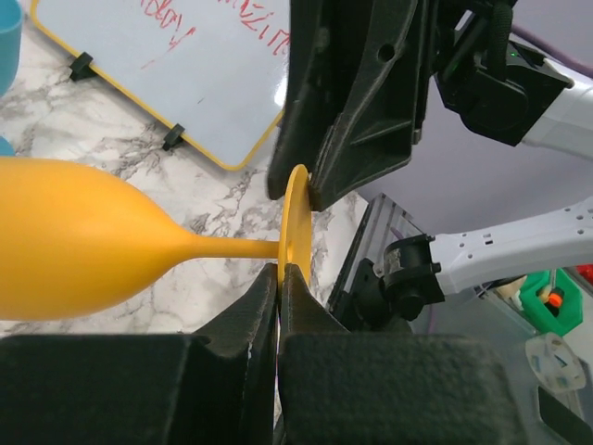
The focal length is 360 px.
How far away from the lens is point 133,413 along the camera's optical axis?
0.029 meters

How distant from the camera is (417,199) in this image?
0.763m

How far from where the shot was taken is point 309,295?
4.25 inches

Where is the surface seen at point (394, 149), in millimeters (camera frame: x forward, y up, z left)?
(211, 45, -55)

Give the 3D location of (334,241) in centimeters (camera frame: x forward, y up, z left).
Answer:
(61.2, -2.4, -5.9)

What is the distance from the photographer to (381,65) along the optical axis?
0.565 ft

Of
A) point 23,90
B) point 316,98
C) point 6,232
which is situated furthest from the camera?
point 23,90

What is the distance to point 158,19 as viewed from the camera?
49.5 cm

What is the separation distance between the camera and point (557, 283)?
36.04 inches

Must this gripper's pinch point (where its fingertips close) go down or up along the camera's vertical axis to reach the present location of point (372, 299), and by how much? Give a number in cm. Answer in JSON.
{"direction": "down", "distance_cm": 8.3}

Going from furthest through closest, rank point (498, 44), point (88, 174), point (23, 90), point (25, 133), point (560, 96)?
point (23, 90) → point (25, 133) → point (560, 96) → point (498, 44) → point (88, 174)

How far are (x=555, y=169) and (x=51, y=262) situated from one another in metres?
0.751

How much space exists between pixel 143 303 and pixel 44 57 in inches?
14.92

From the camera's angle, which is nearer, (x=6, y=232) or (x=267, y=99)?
(x=6, y=232)

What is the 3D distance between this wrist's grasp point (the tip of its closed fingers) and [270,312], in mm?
54

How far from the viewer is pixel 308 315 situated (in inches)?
3.59

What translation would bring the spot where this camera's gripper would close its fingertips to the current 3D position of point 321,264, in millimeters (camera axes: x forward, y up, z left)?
(412, -39, -40)

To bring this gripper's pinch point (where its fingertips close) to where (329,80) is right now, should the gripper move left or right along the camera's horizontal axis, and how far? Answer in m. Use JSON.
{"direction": "right", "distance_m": 0.024}

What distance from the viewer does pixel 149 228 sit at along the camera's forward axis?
6.24 inches

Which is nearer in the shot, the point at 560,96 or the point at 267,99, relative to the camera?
the point at 560,96

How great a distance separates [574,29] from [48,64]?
74.5 cm

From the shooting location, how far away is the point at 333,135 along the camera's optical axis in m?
0.175

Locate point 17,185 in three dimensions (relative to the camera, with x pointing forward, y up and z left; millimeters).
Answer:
(147, 17, 116)

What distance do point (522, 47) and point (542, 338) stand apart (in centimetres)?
68.6

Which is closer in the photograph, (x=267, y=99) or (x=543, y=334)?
(x=267, y=99)

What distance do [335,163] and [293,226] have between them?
3.9 centimetres

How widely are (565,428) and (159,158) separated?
0.831 metres
